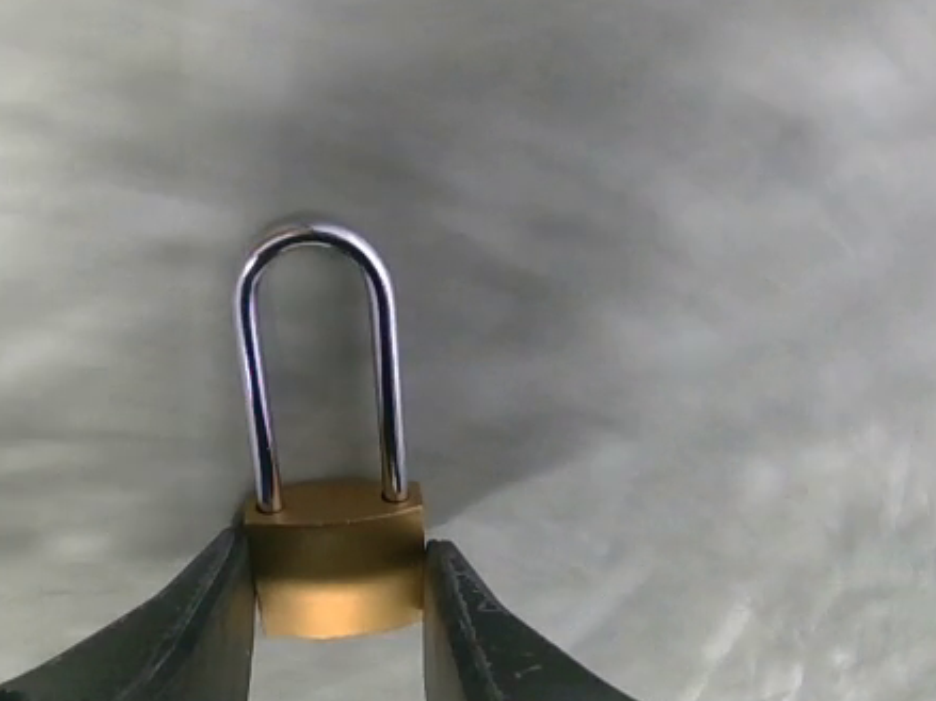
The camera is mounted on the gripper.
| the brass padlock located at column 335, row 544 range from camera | 13.7 centimeters |
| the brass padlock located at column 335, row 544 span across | 2.4 centimeters |
